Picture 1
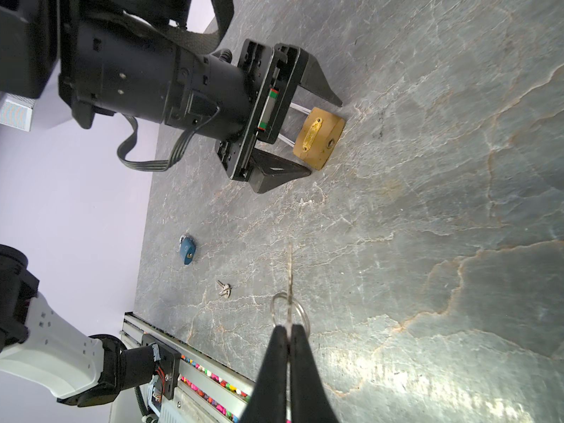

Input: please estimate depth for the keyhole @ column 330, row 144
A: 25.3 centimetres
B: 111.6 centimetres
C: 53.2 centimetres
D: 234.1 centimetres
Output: A: 25.3 centimetres
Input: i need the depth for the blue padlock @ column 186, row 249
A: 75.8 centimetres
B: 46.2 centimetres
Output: B: 46.2 centimetres
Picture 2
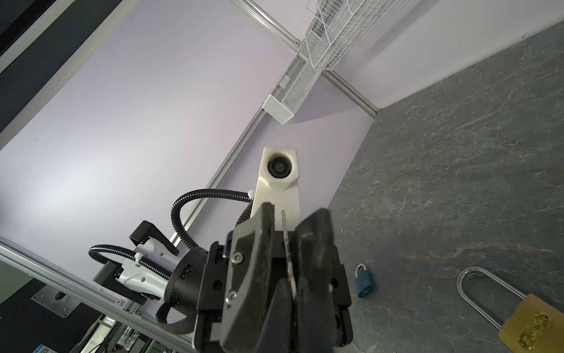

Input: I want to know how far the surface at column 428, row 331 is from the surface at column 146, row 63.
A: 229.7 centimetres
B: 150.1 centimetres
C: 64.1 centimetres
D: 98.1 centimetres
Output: D: 98.1 centimetres
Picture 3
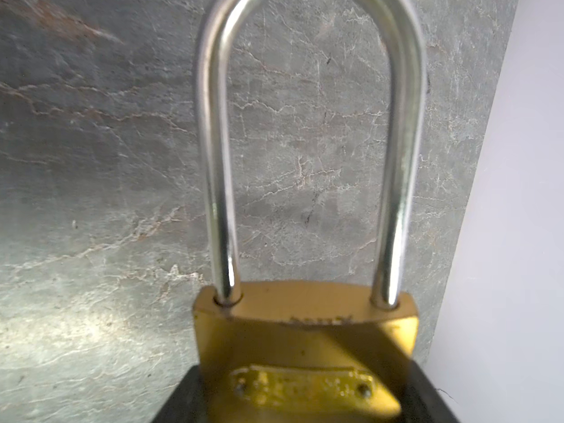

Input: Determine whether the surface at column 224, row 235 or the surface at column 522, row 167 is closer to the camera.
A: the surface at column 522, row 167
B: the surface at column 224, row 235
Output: B: the surface at column 224, row 235
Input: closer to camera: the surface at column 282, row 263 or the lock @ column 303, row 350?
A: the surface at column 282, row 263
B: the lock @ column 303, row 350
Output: B: the lock @ column 303, row 350
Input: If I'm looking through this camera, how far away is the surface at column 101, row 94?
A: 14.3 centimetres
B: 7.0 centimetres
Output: A: 14.3 centimetres
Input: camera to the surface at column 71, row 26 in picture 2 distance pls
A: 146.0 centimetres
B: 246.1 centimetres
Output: A: 146.0 centimetres
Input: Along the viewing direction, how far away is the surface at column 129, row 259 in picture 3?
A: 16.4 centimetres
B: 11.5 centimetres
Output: A: 16.4 centimetres
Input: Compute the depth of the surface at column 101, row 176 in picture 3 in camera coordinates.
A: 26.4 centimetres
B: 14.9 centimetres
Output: B: 14.9 centimetres
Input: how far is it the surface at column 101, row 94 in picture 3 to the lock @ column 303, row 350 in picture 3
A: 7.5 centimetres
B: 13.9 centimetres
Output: B: 13.9 centimetres
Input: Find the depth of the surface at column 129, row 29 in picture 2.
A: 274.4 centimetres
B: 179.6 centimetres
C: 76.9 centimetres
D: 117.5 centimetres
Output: C: 76.9 centimetres
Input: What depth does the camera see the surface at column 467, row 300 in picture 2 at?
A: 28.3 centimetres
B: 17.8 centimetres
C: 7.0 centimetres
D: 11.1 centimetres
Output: A: 28.3 centimetres
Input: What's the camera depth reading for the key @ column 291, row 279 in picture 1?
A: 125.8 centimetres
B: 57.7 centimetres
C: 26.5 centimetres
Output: C: 26.5 centimetres
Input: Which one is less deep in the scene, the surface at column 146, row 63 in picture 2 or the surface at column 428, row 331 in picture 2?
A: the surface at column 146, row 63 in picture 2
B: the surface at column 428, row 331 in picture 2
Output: B: the surface at column 428, row 331 in picture 2
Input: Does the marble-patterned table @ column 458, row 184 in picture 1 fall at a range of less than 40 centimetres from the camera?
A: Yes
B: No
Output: A: Yes
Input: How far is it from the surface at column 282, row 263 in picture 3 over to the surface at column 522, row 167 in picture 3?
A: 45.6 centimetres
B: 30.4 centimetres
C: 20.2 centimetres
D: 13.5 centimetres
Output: A: 45.6 centimetres
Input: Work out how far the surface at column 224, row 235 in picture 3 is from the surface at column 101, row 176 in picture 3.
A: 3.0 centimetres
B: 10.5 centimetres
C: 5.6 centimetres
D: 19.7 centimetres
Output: B: 10.5 centimetres
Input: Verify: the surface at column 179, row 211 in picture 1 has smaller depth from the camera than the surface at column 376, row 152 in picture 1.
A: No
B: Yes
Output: A: No
